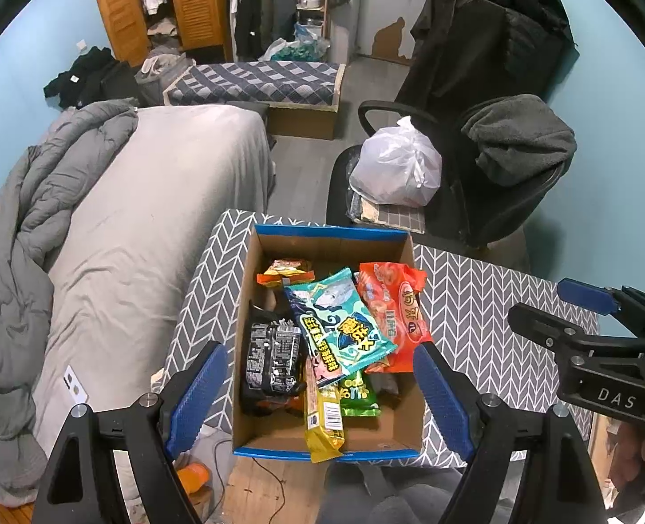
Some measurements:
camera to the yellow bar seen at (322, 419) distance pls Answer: 254 mm.
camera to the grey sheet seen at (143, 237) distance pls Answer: 754 mm.
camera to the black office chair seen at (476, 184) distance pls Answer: 687 mm.
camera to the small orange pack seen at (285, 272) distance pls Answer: 383 mm.
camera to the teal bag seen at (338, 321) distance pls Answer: 323 mm.
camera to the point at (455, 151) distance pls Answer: 780 mm.
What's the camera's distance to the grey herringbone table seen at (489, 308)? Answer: 442 mm.
